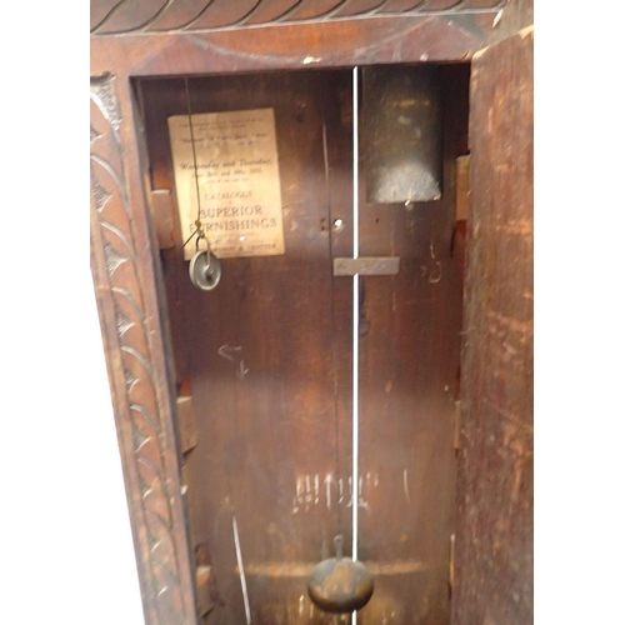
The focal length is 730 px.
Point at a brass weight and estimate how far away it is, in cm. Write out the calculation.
Position in the image: (340, 583)
Edges: (324, 560), (359, 609)
Apparent size = √((359 − 324)² + (609 − 560)²) = 60 px
Real size ≈ 9.9 cm
Depth = focal length × real size / apparent size = 730 × 9.9 / 60 = 120.5 cm
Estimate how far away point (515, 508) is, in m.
0.86
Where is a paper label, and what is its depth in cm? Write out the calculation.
Position in the image: (229, 181)
Edges: (214, 113), (245, 255)
Apparent size = √((245 − 214)² + (255 − 113)²) = 145 px
Real size ≈ 22.6 cm
Depth = focal length × real size / apparent size = 730 × 22.6 / 145 = 113.8 cm
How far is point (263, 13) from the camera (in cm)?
88.8
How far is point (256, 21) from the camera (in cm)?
89.0
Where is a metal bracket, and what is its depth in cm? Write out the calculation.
Position in the image: (366, 265)
Edges: (334, 266), (398, 265)
Apparent size = √((398 − 334)² + (266 − 265)²) = 64 px
Real size ≈ 10.1 cm
Depth = focal length × real size / apparent size = 730 × 10.1 / 64 = 115.2 cm
